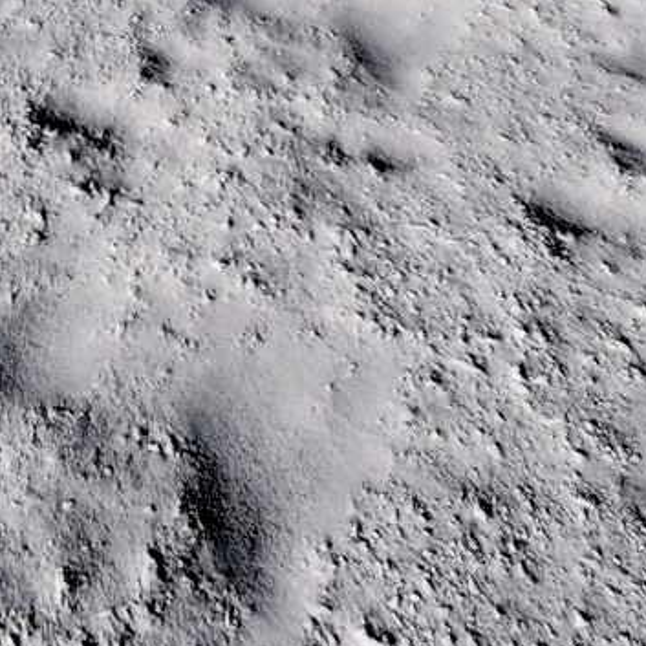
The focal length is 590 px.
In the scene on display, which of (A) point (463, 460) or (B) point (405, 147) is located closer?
(A) point (463, 460)

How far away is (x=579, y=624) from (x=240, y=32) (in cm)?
528

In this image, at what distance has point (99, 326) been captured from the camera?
374 centimetres

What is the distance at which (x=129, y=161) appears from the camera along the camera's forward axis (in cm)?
450

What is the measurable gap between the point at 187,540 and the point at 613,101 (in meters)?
4.94

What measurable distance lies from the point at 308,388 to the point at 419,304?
97 cm

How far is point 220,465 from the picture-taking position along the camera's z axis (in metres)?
3.30

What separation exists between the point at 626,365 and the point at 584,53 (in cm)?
339

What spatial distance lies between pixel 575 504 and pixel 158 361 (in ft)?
8.22

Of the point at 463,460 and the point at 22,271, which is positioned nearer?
the point at 463,460

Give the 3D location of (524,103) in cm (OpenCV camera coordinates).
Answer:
(177, -195, 507)

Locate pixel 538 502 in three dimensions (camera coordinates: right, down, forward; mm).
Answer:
(1154, 944, 3282)

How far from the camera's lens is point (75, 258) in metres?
4.02

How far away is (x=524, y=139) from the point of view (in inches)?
190

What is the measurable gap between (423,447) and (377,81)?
3338mm

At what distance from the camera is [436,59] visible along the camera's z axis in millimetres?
5332

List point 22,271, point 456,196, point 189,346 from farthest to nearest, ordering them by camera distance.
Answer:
point 456,196
point 22,271
point 189,346

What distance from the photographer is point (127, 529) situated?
309cm

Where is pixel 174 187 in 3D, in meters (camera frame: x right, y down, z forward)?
(-1.14, -1.05, 4.38)

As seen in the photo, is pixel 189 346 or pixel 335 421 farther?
pixel 189 346

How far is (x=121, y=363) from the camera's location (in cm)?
361

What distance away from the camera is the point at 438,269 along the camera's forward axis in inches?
160

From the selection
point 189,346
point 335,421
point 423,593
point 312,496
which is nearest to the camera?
point 423,593
